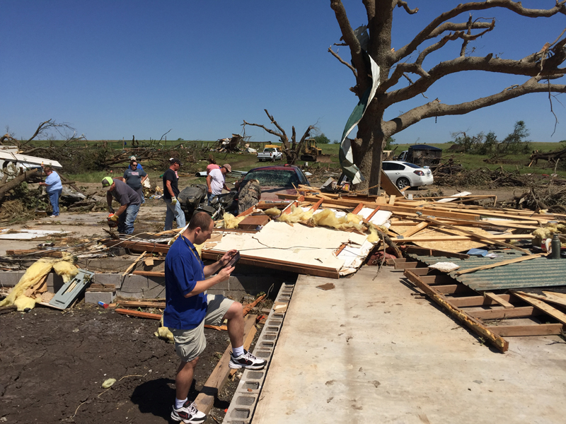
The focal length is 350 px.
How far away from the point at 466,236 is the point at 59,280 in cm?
724

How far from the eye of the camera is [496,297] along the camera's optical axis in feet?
12.7

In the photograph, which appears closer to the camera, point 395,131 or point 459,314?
point 459,314

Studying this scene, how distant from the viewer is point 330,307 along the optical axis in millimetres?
4078

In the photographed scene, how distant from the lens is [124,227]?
25.9 ft

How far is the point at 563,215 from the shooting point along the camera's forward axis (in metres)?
7.52

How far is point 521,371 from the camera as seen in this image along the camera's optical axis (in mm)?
2758

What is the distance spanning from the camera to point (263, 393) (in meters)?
2.59

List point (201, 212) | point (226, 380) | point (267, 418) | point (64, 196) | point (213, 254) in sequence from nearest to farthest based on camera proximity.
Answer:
point (267, 418)
point (201, 212)
point (226, 380)
point (213, 254)
point (64, 196)

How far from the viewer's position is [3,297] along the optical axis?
6215 mm

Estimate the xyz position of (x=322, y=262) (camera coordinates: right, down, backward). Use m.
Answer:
(0.59, 0.75, -5.22)

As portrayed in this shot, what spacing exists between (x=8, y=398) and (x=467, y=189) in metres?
22.7

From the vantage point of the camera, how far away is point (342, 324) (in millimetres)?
3668

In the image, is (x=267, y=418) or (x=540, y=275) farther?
(x=540, y=275)

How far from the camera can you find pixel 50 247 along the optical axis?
7.32 metres

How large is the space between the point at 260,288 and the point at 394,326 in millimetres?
2851

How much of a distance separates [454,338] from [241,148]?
42928 millimetres

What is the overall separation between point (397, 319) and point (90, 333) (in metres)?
4.28

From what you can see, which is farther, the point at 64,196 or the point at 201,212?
the point at 64,196

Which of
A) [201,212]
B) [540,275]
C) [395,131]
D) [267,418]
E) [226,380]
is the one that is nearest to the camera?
[267,418]

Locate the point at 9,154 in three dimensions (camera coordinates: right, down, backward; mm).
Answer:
(-10723, -2261, -13852)

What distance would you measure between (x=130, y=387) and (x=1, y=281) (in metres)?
4.32

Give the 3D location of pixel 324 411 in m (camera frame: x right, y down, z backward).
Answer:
(0.28, 1.34, -2.38)
